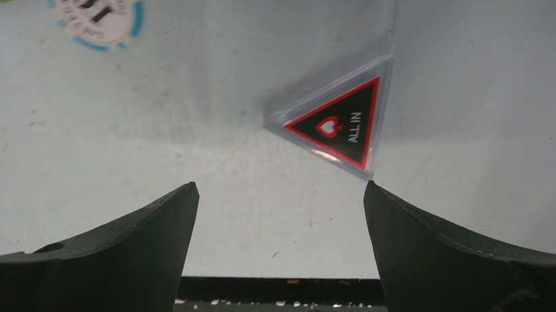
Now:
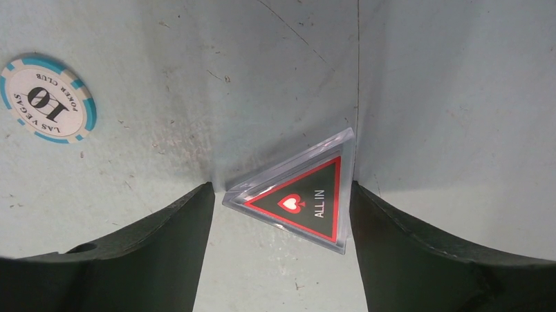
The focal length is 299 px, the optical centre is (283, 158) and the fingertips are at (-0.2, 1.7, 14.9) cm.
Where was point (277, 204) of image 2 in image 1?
[315, 127]
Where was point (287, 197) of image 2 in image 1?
[326, 120]
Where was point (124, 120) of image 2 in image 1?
[169, 30]
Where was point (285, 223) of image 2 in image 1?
[320, 148]
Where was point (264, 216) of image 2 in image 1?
[302, 140]
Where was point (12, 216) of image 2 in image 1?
[30, 136]
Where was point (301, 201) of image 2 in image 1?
[339, 123]
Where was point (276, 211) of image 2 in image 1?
[313, 135]
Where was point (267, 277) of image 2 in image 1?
[284, 212]
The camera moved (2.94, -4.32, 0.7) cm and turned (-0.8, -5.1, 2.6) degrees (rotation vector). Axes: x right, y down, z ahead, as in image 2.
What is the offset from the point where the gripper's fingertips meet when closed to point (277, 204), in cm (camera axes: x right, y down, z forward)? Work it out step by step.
In image 1: (315, 127)
Lens distortion: small
With the camera's turn undone = (315, 127) rotated by (0.8, 5.1, -2.6) degrees = (341, 120)
Parallax in y = 120 - 204 = -84 px
Pixels from centre = 120 - 158 = -38 px
Depth = (focal length * move down - pixels from centre * move ahead) / parallax = (299 * (-4.32) - (-38) * 0.7) / (-84) = (-1291.68 - (-26.6)) / (-84) = -1265.08 / (-84) = 15.1 cm
Right of the camera = (x - centre x) * depth / focal length = (277 - 283) * 15.1 / 299 = -0.3 cm
Down from the camera = (y - centre y) * depth / focal length = (204 - 158) * 15.1 / 299 = 2.3 cm
From the fingertips = (right, down, depth) - fingertips = (-0.3, 2.3, 15.1) - (-0.2, 1.7, 14.9) = (-0.1, 0.6, 0.2) cm
Between the fingers? yes
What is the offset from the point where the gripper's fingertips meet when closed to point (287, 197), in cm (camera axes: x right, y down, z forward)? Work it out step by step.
In image 1: (326, 120)
Lens distortion: small
With the camera's turn undone = (326, 120) rotated by (0.8, 5.1, -2.6) degrees = (352, 113)
Parallax in y = 113 - 197 = -84 px
Pixels from centre = 113 - 158 = -45 px
Depth = (focal length * move down - pixels from centre * move ahead) / parallax = (299 * (-4.32) - (-45) * 0.7) / (-84) = (-1291.68 - (-31.5)) / (-84) = -1260.18 / (-84) = 15.0 cm
Right of the camera = (x - centre x) * depth / focal length = (287 - 283) * 15.0 / 299 = 0.2 cm
Down from the camera = (y - centre y) * depth / focal length = (197 - 158) * 15.0 / 299 = 2.0 cm
From the fingertips = (right, down, depth) - fingertips = (0.2, 2.0, 15.0) - (-0.2, 1.7, 14.9) = (0.4, 0.3, 0.1) cm
Between the fingers? yes
